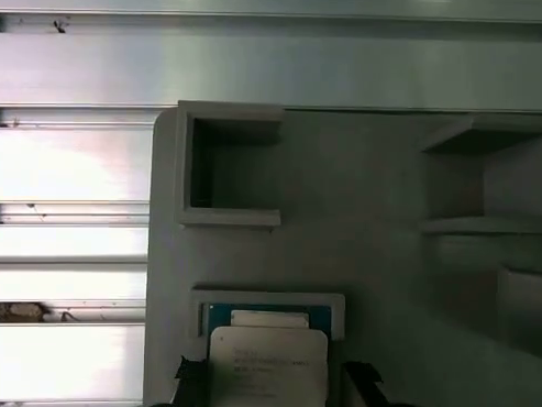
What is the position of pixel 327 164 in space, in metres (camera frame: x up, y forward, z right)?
(0.016, 0.177, 0.022)

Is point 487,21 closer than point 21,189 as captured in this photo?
No

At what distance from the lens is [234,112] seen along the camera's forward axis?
0.455 ft

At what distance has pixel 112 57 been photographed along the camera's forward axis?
0.584 ft

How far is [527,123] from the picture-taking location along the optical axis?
14.6cm

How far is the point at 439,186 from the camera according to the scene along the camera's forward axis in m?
0.180

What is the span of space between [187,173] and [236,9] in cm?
9.0

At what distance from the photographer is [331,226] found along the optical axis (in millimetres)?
175

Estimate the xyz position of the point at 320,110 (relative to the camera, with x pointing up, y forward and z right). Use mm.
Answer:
(39, 185, 21)

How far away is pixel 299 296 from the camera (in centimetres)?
16.1

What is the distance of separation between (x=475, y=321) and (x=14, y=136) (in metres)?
0.202

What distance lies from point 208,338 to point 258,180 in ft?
0.207

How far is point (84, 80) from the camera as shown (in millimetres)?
176

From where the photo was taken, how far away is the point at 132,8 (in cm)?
18.1

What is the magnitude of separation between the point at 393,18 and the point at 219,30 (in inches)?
2.95

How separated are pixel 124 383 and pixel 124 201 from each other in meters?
0.073

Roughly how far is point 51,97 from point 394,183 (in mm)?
145

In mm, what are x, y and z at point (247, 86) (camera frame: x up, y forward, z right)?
(49, 182, -10)

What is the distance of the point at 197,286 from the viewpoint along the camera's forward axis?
16.9cm
